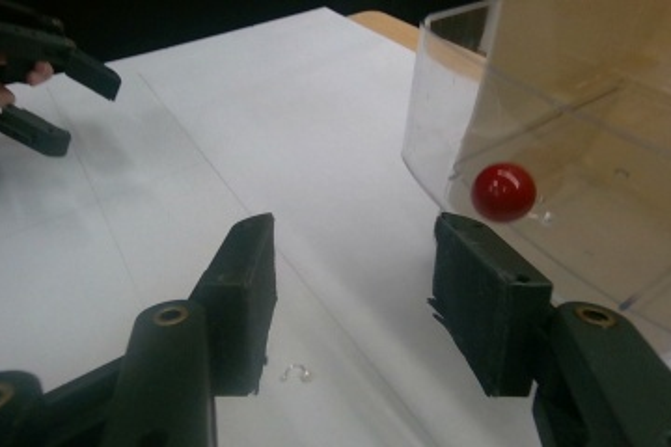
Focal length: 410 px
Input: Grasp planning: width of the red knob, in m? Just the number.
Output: 0.016
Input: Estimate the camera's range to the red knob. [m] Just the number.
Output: 0.111
